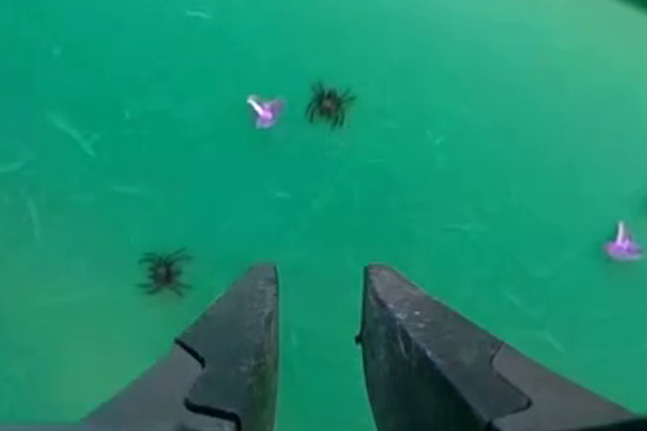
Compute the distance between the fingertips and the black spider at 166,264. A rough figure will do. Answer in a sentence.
The black spider at 166,264 lies roughly 27 centimeters from the fingertips.
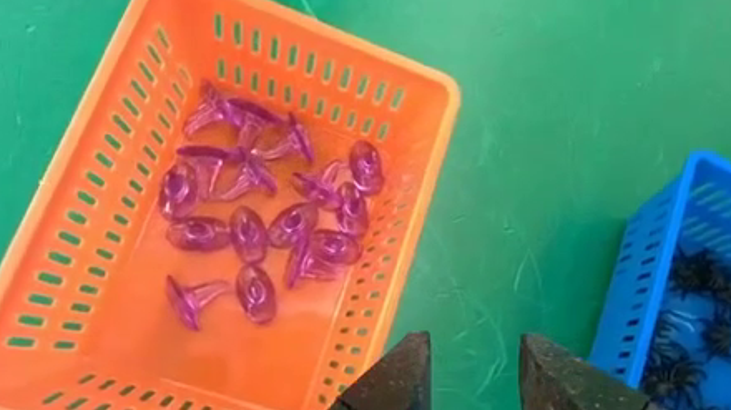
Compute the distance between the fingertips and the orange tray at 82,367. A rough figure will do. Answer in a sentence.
The orange tray lies roughly 17 centimeters from the fingertips.
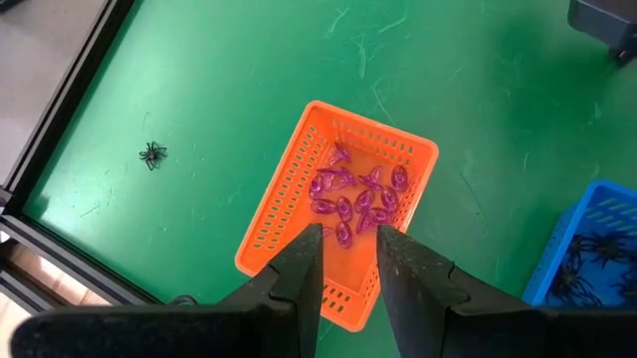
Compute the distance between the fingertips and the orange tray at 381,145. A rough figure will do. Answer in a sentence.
The orange tray at 381,145 lies roughly 18 centimeters from the fingertips.
